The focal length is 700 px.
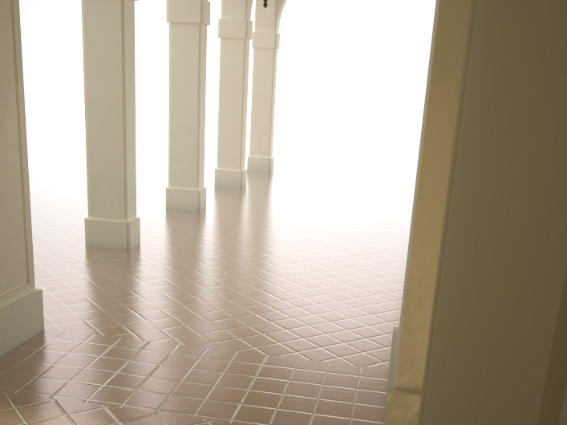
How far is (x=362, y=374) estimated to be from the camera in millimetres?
6301

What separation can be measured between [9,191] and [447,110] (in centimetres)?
397

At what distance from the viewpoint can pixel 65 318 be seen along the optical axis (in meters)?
7.38

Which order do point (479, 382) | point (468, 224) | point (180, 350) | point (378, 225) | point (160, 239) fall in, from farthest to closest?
point (378, 225) → point (160, 239) → point (180, 350) → point (468, 224) → point (479, 382)

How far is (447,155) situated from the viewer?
184 inches

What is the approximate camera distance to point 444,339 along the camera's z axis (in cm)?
125

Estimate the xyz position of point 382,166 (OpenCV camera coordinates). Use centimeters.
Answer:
(350, -158, 2549)

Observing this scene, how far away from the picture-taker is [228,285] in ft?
29.6

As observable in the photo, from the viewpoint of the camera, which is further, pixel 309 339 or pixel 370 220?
pixel 370 220

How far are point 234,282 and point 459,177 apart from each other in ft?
26.1

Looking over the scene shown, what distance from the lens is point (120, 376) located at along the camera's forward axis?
5.94 metres

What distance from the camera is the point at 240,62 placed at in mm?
17764

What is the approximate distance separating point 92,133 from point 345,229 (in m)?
5.03

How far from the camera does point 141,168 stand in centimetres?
2129

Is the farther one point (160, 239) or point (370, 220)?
point (370, 220)

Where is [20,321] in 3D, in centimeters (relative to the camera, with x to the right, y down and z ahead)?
(-252, 104, 656)

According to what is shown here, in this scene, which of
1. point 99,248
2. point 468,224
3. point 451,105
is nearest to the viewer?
point 468,224

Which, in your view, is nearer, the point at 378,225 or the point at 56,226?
the point at 56,226

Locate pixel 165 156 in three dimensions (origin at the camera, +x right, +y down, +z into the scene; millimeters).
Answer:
(-4174, -1939, 25225)

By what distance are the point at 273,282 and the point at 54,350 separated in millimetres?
3524

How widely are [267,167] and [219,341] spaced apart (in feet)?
49.8

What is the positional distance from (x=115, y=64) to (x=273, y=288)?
159 inches

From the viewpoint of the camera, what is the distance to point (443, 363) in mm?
1221
